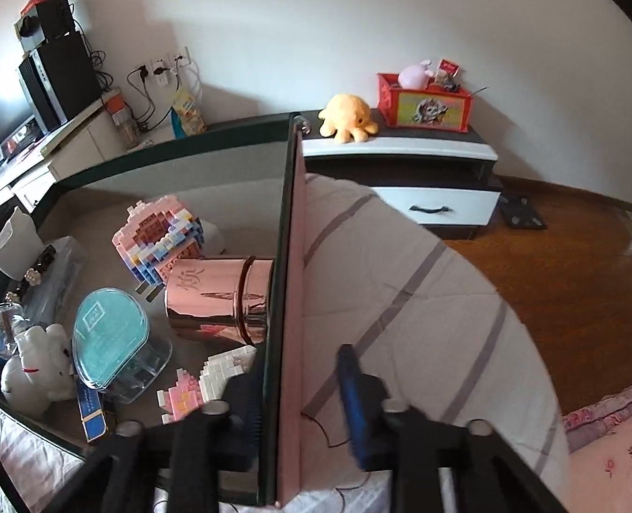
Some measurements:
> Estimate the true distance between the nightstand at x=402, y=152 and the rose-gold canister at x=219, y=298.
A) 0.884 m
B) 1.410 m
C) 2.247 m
A) 0.884 m
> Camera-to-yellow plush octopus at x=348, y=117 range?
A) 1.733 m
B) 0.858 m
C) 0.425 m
B) 0.858 m
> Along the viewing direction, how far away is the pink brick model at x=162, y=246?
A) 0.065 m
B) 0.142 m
B) 0.142 m
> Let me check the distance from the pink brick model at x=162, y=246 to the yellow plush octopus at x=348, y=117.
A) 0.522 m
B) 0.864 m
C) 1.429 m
B) 0.864 m
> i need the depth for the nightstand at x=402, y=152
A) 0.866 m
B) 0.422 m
A) 0.866 m
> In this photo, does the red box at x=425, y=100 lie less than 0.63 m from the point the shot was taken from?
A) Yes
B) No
B) No
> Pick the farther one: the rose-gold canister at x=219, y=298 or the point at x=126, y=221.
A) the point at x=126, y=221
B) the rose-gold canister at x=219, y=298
A) the point at x=126, y=221
